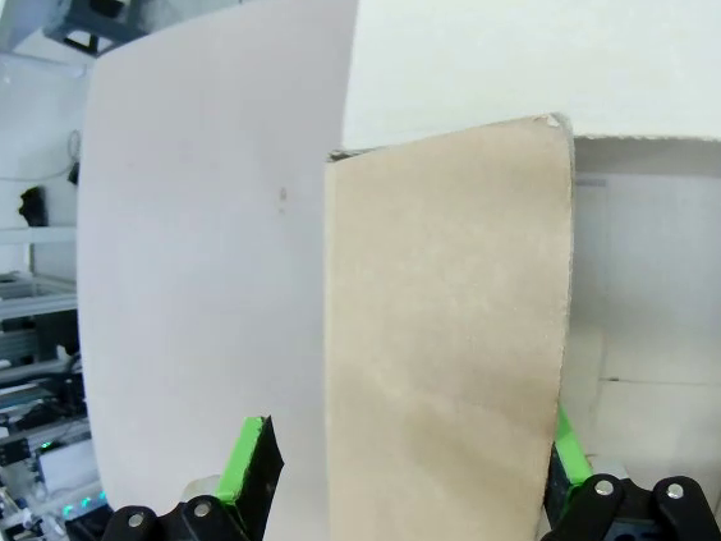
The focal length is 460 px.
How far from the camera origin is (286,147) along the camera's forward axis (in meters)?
0.341

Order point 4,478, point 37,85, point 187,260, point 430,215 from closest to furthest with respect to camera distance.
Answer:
point 430,215 < point 187,260 < point 4,478 < point 37,85

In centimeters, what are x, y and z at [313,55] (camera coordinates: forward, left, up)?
(32.5, 3.5, 16.3)

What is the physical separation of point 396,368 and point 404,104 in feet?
0.380

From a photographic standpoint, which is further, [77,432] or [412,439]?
[77,432]

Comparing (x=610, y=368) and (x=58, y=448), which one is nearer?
(x=610, y=368)

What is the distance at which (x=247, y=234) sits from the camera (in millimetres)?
364

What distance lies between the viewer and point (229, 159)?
369mm

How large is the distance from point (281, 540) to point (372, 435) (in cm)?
26.8

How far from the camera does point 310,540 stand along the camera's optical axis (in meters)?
0.362

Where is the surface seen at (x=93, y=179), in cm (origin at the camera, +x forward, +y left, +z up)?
(47.1, 30.9, 10.7)

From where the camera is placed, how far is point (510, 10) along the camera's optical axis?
0.603ft

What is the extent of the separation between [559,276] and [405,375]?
0.075 m

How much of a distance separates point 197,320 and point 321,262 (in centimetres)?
14.4

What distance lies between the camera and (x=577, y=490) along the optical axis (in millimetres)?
99

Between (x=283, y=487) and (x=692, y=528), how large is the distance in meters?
0.354

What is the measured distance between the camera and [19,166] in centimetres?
229.8

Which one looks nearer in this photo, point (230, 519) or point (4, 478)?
point (230, 519)

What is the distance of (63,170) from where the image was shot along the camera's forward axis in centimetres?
200.1

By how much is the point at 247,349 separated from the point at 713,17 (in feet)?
1.266

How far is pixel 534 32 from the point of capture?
17.8 centimetres

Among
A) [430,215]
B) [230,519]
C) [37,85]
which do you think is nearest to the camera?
[230,519]

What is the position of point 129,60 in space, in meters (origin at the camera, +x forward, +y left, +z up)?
(0.434, 0.255, 0.233)
